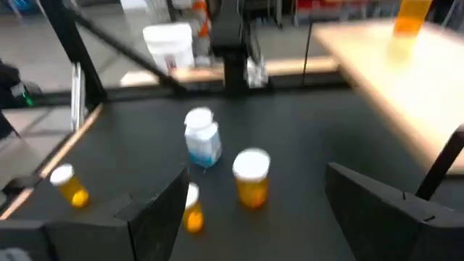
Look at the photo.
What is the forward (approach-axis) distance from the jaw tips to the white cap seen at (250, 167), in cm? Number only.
16.8
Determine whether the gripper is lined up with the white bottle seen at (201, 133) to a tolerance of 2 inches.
No.
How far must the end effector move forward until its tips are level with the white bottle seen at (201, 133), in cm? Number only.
24.5
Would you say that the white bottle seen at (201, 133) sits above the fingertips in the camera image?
Yes.
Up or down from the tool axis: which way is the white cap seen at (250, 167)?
down
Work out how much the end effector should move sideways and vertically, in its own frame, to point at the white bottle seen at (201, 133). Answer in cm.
6.0 left, 7.6 down
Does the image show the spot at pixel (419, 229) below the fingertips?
Yes.
